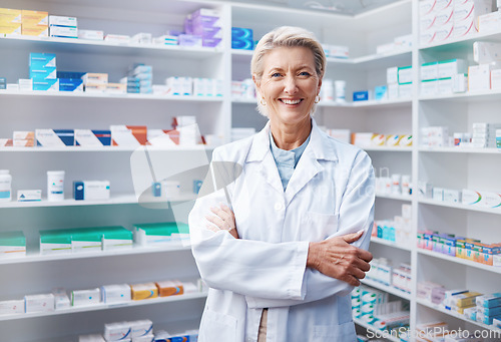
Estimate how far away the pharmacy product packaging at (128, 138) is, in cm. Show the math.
Edges: (111, 136), (147, 136)
True size ~ 24.9 cm
Size in the image = 147 - 111 = 36 px
Focal length ~ 490 px
Depth = focal length * true size / size in the image = 490 * 24.9 / 36 = 338.9 cm
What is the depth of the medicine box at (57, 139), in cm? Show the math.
Edges: (35, 138), (74, 138)
True size ~ 25.7 cm
Size in the image = 74 - 35 = 39 px
Depth = focal length * true size / size in the image = 490 * 25.7 / 39 = 322.9 cm
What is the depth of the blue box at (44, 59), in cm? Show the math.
Edges: (29, 59), (56, 60)
True size ~ 17.3 cm
Size in the image = sqrt((56 - 29)**2 + (60 - 59)**2) = 27 px
Depth = focal length * true size / size in the image = 490 * 17.3 / 27 = 314.0 cm
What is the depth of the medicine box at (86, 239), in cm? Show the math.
Edges: (71, 239), (102, 239)
True size ~ 21.1 cm
Size in the image = 102 - 71 = 31 px
Depth = focal length * true size / size in the image = 490 * 21.1 / 31 = 333.5 cm
